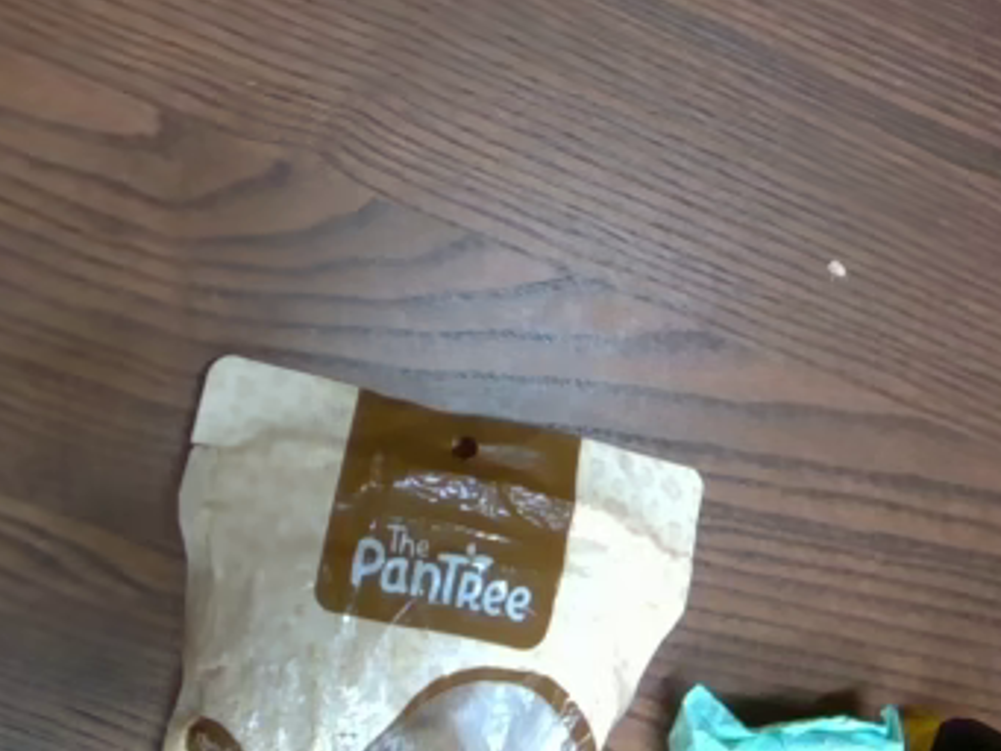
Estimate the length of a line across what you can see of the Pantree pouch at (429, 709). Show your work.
True size ~ 12.7 cm
Endpoints: (187, 663), (602, 742)
Size in the image = sqrt((602 - 187)**2 + (742 - 663)**2) = 422 px
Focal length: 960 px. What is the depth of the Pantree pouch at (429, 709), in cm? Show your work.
Depth = focal length * true size / size in the image = 960 * 12.7 / 422 = 28.9 cm
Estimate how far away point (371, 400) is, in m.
0.284
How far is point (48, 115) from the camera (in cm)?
27.7
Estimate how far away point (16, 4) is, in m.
0.274
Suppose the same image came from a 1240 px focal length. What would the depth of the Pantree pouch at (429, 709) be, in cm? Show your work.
Depth = focal length * true size / size in the image = 1240 * 12.7 / 422 = 37.3 cm
